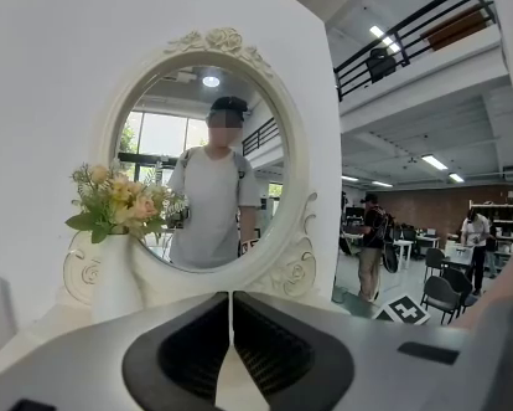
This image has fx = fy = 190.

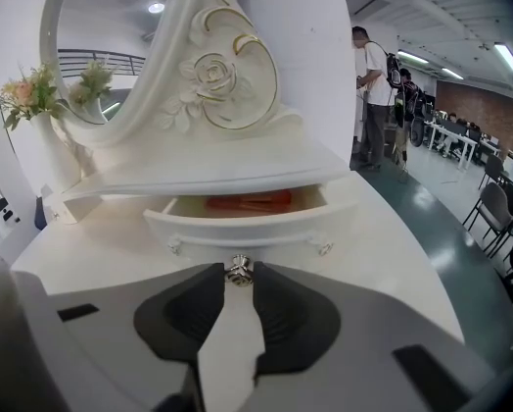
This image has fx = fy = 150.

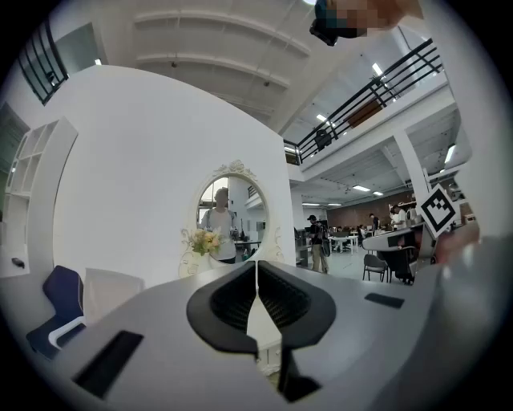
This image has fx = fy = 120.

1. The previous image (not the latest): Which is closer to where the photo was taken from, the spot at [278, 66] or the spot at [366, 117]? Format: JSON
{"estimate": "spot at [278, 66]"}
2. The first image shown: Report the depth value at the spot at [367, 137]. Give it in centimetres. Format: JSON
{"estimate_cm": 310.9}
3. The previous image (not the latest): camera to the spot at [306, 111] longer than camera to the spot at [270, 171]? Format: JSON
{"estimate": true}
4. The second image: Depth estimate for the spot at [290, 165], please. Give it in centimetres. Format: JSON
{"estimate_cm": 12.3}
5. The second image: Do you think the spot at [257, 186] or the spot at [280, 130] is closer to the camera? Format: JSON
{"estimate": "spot at [257, 186]"}
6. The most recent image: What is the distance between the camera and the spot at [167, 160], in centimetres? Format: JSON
{"estimate_cm": 62.2}
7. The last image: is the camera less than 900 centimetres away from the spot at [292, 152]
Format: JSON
{"estimate": true}
